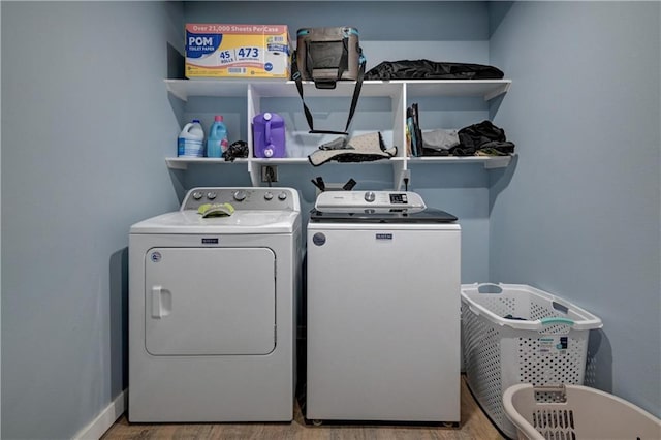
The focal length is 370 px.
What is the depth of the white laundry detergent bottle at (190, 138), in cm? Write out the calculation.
Edges: (194, 119), (194, 157)
True size ≈ 23.0 cm
Size in pixels = 157 − 119 = 38 px
Depth = focal length × true size / size in pixels = 370 × 23.0 / 38 = 223.9 cm
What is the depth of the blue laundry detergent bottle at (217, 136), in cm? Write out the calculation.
Edges: (217, 115), (217, 158)
True size ≈ 26.4 cm
Size in pixels = 158 − 115 = 43 px
Depth = focal length × true size / size in pixels = 370 × 26.4 / 43 = 227.2 cm
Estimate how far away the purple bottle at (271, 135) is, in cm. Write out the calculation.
Edges: (268, 112), (268, 158)
True size ≈ 27.1 cm
Size in pixels = 158 − 112 = 46 px
Depth = focal length × true size / size in pixels = 370 × 27.1 / 46 = 218.0 cm
